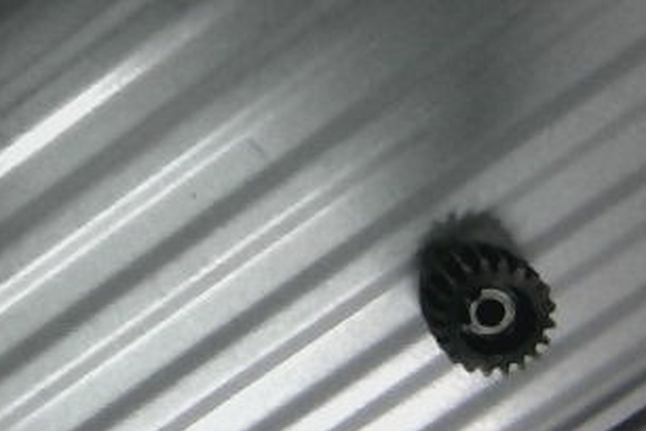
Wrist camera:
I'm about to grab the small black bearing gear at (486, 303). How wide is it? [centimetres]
Close to 2.6 centimetres.
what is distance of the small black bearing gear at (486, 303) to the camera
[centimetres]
I'd say 17.1 centimetres.
